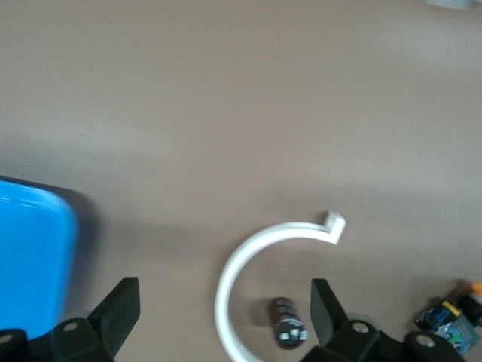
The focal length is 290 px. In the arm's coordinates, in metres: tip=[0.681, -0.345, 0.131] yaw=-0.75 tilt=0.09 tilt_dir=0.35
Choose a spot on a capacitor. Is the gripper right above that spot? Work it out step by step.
Capacitor: at (290, 332)
Going straight down, the gripper lands at: (228, 245)
Gap right in the picture ≈ 0.053 m
Gap up in the picture ≈ -0.068 m
Picture right, in the arm's axes = (cos(yaw), sin(yaw)) = (cos(-0.75), sin(-0.75)) = (0.732, -0.682)
Picture up, in the arm's axes = (-sin(yaw), cos(yaw)) = (0.682, 0.732)
Move = gap right × picture right + gap up × picture up = 0.053 × (0.732, -0.682) + (-0.068) × (0.682, 0.732) = (-0.008, -0.086) m
Goal = tip + move = (0.681, -0.345) + (-0.008, -0.086) = (0.673, -0.431) m
Length of the move = √((-0.008)² + (-0.086)²) = 0.086 m
Lined up (within 0.02 m)? 0.086 ≥ 0.02, so no
